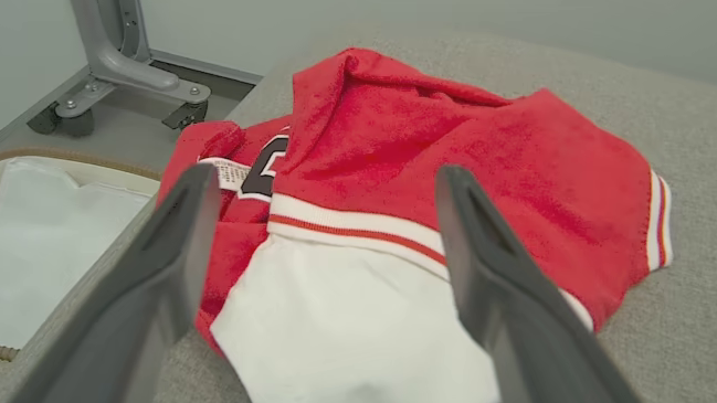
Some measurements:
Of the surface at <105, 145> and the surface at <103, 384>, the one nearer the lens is the surface at <103, 384>.
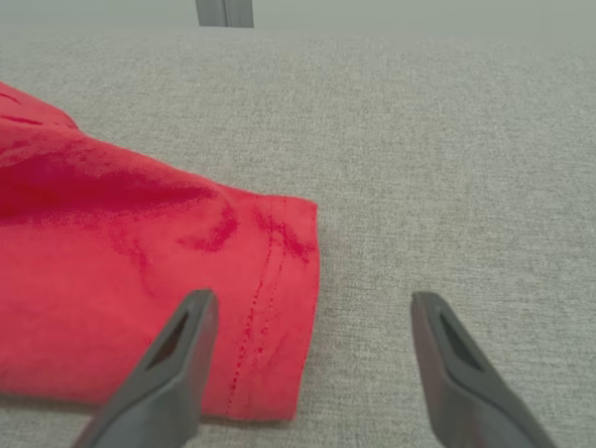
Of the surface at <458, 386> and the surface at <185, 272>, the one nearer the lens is the surface at <458, 386>.
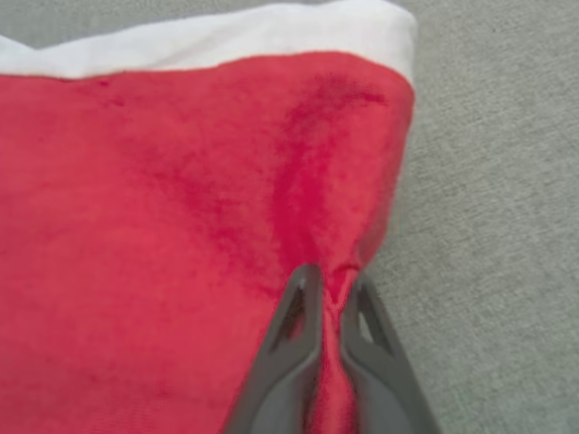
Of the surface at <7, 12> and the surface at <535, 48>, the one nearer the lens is the surface at <535, 48>.
